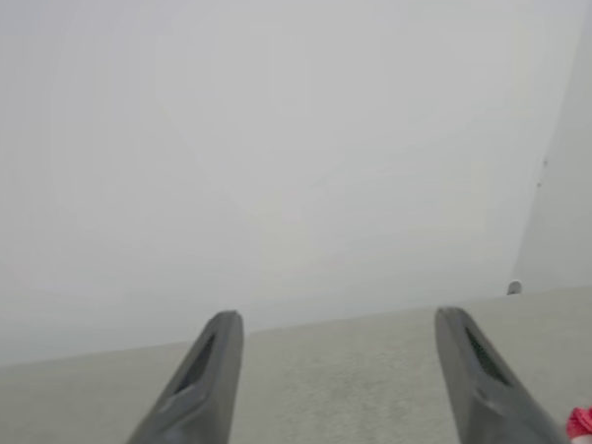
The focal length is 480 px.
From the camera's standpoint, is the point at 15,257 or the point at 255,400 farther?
the point at 15,257

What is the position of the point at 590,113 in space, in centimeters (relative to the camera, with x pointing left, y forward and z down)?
(-45.3, 70.7, -16.9)

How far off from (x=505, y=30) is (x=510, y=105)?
99 mm

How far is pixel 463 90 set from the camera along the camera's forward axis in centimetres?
59.9

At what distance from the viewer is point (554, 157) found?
0.710 metres

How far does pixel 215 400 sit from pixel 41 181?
0.451 metres

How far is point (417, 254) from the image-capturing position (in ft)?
2.183

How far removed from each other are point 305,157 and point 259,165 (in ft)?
0.180

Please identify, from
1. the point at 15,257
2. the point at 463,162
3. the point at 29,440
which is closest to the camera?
the point at 29,440

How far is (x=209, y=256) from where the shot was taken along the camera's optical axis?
552 mm

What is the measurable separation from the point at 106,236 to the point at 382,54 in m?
0.352

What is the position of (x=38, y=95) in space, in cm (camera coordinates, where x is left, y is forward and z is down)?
(22.0, 44.1, -10.9)

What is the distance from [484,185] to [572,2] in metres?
0.265

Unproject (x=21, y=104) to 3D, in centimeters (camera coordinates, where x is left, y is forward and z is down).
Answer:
(23.4, 43.9, -10.0)

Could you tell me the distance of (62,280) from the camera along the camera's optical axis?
0.502 metres

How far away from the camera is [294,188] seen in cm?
56.2

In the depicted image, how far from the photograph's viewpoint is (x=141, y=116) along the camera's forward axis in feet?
1.563

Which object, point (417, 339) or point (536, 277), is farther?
point (536, 277)

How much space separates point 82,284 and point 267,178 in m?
0.220

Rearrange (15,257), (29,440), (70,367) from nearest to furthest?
1. (29,440)
2. (70,367)
3. (15,257)

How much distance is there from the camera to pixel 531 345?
41.7cm

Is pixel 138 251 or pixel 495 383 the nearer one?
pixel 495 383

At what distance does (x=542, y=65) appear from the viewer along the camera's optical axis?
0.635 meters
